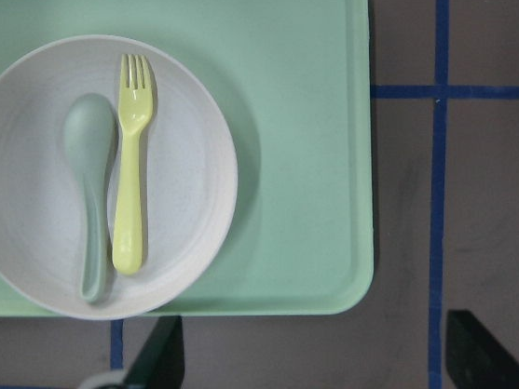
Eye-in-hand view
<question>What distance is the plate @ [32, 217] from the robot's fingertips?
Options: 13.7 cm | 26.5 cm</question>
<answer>26.5 cm</answer>
